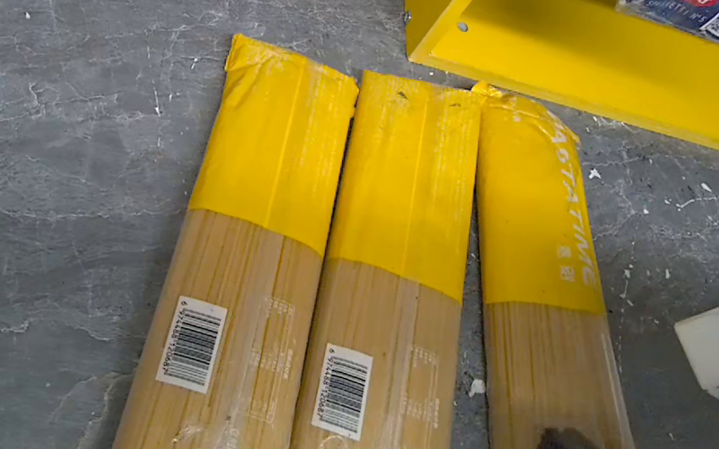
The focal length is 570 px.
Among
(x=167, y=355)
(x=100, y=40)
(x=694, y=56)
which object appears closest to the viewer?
(x=167, y=355)

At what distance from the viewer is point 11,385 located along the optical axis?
255mm

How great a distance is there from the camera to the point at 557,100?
0.479 metres

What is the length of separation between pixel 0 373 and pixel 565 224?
13.04 inches

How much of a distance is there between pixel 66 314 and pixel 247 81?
15.9 cm

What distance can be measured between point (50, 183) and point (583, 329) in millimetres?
309

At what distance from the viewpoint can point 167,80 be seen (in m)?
0.342

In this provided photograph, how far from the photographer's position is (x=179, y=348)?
26.5 centimetres

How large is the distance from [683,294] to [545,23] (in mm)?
219

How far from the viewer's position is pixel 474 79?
0.453 meters

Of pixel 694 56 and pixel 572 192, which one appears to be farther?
pixel 694 56

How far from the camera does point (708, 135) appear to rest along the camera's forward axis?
1.728 ft

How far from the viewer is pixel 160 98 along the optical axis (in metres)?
0.336

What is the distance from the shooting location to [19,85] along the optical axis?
0.299 m

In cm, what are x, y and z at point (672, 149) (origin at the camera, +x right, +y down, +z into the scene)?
(25.3, -6.3, 51.7)

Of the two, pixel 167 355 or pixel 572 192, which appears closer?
pixel 167 355

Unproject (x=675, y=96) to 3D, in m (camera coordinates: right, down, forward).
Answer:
(0.263, -0.107, 0.529)

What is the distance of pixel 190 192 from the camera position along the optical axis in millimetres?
324

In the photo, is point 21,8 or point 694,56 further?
point 694,56

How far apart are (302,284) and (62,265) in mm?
126

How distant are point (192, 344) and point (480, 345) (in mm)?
183

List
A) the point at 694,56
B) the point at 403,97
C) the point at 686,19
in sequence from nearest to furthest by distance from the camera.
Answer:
the point at 686,19, the point at 403,97, the point at 694,56

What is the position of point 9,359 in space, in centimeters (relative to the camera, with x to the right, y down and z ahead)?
(-16.9, 6.0, 25.7)
